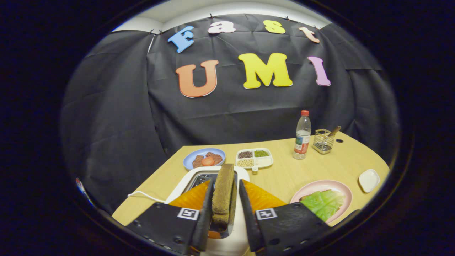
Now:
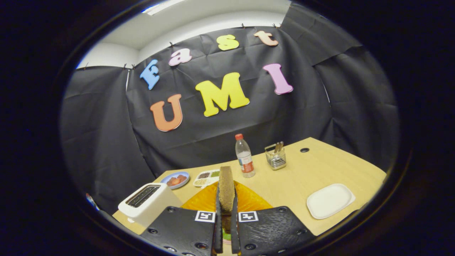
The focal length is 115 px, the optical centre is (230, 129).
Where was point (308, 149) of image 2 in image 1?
[342, 140]
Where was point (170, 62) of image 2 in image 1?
[210, 30]
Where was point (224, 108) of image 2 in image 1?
[266, 83]
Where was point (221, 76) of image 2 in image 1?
[268, 54]
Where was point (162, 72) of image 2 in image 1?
[198, 38]
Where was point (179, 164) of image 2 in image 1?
[201, 138]
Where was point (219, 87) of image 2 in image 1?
[265, 63]
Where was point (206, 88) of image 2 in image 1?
[251, 60]
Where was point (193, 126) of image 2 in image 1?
[228, 96]
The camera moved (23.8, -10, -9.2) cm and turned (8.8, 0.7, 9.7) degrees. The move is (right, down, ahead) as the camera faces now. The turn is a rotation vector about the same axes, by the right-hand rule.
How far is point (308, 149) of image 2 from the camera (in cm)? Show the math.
In image 1: (342, 140)
Lens distortion: too large to triangulate
Depth ≈ 52.6 cm
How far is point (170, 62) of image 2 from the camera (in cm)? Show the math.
In image 1: (210, 30)
Lens distortion: too large to triangulate
Depth ≈ 78.6 cm
